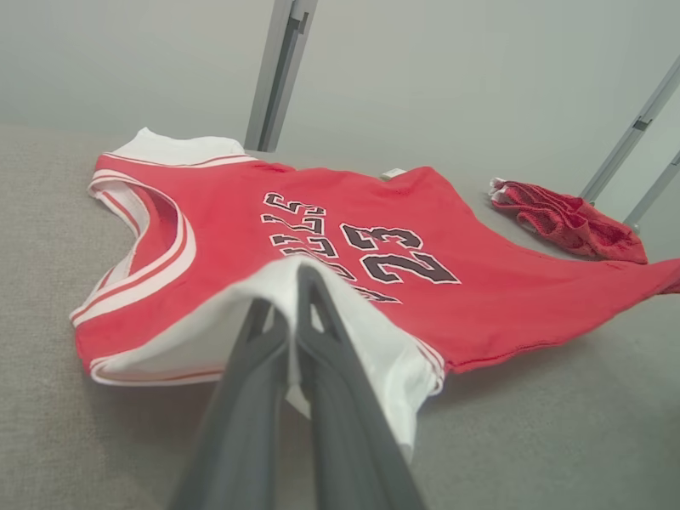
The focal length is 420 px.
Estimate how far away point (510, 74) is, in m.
0.888
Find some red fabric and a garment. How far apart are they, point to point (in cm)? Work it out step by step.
Red fabric: pixel (562, 218), depth ≈ 48.4 cm
Garment: pixel (453, 300), depth ≈ 32.1 cm
Offset in the image plane ≈ 20.2 cm
Depth offset = 48.4 − 32.1 = 16.3 cm
Total distance = √(offset in the image plane² + depth offset²) = √(20.2² + 16.3²) = 26.0 cm
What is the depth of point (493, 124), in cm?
95.5
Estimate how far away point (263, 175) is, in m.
0.410
